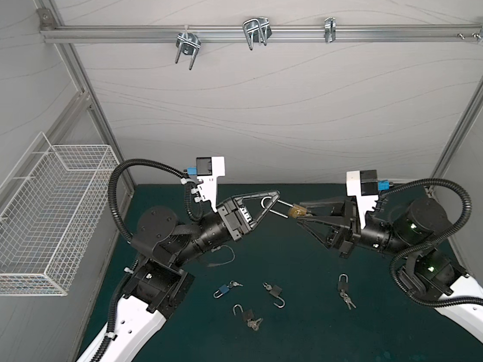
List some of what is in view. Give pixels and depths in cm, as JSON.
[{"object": "black padlock open shackle", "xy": [276, 290], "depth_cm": 95.1}, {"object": "white wire basket", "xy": [36, 230], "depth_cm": 70.4}, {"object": "black padlock with keys", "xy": [248, 315], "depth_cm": 90.3}]
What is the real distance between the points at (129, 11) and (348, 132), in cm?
73.8
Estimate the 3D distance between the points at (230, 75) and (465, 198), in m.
0.75
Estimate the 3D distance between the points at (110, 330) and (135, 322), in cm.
3.4
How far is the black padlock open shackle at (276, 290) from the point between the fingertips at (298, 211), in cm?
46.1
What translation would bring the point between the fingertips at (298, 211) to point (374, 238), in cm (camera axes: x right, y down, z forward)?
12.5, 4.5, -2.6
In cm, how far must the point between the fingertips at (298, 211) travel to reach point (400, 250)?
18.2
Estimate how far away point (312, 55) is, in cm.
88.5
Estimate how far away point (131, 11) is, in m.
0.80
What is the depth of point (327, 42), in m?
0.81
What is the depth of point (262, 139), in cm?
110.5
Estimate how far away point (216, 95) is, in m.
0.97
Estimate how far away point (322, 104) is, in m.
1.01
